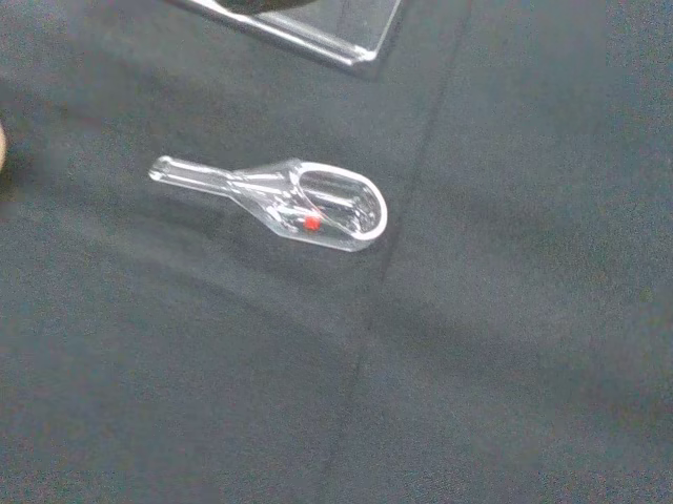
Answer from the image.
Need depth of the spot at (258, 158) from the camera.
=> 31.5 centimetres
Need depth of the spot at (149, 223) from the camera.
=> 28.6 centimetres
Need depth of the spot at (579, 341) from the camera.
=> 30.6 centimetres
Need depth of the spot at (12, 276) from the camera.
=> 26.1 centimetres
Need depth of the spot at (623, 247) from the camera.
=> 33.9 centimetres
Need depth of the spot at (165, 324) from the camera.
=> 26.5 centimetres
